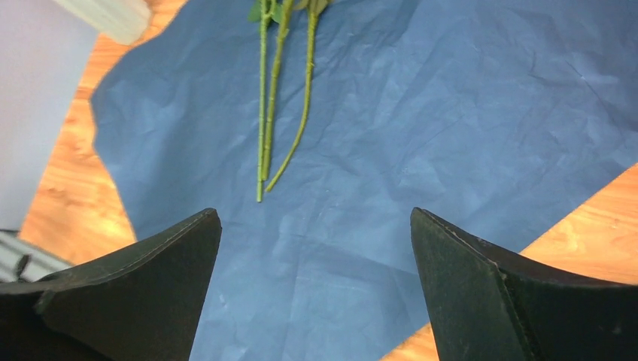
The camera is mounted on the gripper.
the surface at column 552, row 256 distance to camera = 24 cm
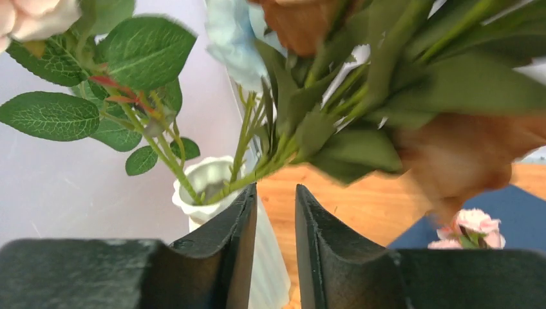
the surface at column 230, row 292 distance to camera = 7 cm
